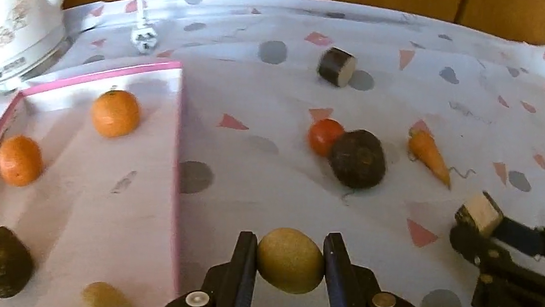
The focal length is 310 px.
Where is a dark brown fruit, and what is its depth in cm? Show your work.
Position in the image: (356, 157)
Opposite edges: (351, 131), (362, 188)
Size in pixels = √((362 - 351)² + (188 - 131)²) = 58 px
True size ≈ 4.0 cm
Depth = focal length · true size / size in pixels = 310 · 4.0 / 58 = 21.4 cm
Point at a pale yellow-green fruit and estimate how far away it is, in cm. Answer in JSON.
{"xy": [289, 259], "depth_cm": 10.7}
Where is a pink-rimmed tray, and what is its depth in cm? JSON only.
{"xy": [98, 212], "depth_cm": 17.2}
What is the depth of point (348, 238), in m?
0.185
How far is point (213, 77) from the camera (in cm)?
28.8
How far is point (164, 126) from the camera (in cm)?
23.2
